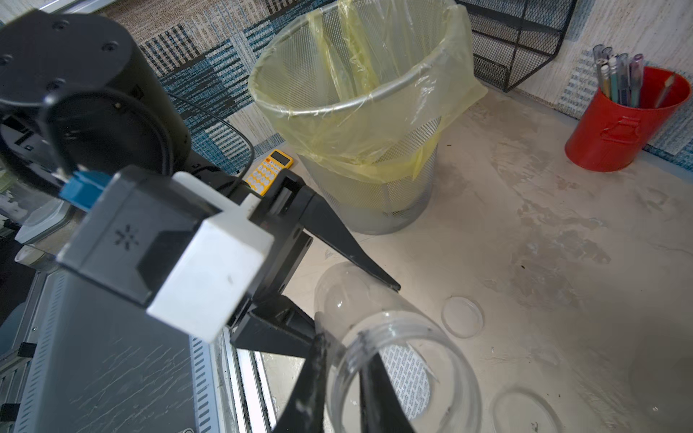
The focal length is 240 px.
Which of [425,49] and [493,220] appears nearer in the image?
[425,49]

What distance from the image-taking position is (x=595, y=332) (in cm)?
31.3

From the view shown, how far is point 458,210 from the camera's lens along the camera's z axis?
450 mm

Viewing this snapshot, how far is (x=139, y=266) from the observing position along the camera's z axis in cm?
6.6

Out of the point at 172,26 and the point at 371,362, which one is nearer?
the point at 371,362

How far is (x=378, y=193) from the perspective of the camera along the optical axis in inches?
14.24

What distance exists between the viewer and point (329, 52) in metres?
0.402

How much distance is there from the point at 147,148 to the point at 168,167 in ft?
0.052

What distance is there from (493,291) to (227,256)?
0.407m

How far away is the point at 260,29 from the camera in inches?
23.03

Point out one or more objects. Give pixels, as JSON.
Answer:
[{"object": "small clear lid", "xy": [462, 317]}]

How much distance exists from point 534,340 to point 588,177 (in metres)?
0.286

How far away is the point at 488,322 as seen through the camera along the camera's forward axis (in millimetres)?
350

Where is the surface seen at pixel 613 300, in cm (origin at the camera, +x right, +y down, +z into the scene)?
(36.0, 10.7, 32.3)

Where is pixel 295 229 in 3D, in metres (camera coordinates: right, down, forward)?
(-0.030, 0.009, 0.154)

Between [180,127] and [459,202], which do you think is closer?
[180,127]

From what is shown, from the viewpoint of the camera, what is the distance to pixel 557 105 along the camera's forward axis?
1.701 feet

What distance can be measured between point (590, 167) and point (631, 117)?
0.096 metres
